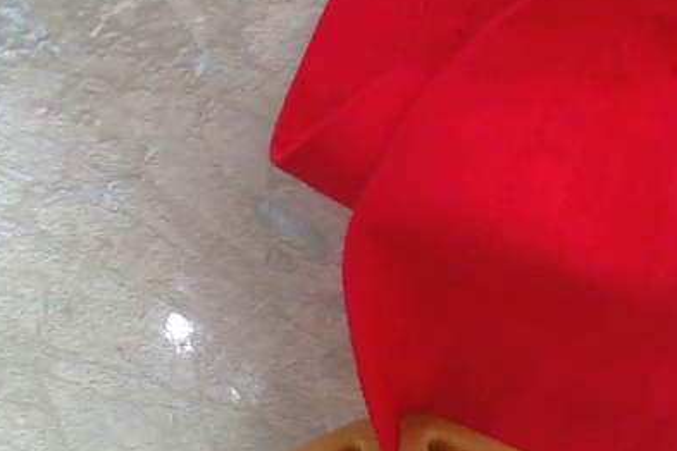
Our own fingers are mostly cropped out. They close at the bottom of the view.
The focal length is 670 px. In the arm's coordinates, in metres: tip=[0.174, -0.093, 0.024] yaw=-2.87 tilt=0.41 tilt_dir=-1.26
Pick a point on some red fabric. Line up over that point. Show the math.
Red fabric: pixel (617, 95)
Spot straight below the gripper: (392, 414)
Error right in the image ≈ 0.033 m
Error up in the image ≈ 0.051 m
Image right, in the arm's axes = (cos(yaw), sin(yaw)) = (cos(-2.87), sin(-2.87)) = (-0.963, -0.268)
Image up, in the arm's axes = (-sin(yaw), cos(yaw)) = (0.268, -0.963)
Move = error right · image right + error up · image up = 0.033 · (-0.963, -0.268) + 0.051 · (0.268, -0.963) = (-0.018, -0.058) m
Goal = tip + move = (0.174, -0.093) + (-0.018, -0.058) = (0.156, -0.151) m
Distance to move = √((-0.018)² + (-0.058)²) = 0.061 m
Lined up to begin with (within 0.02 m)? 0.061 ≥ 0.02, so no
